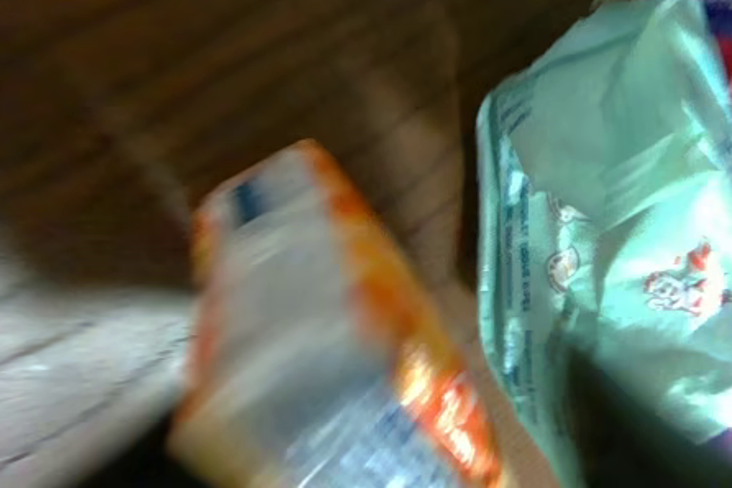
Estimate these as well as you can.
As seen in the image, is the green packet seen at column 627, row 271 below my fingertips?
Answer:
no
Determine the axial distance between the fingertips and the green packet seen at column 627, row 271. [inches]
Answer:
0.3 inches
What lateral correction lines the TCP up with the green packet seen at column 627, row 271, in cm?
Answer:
4.3 centimeters to the right
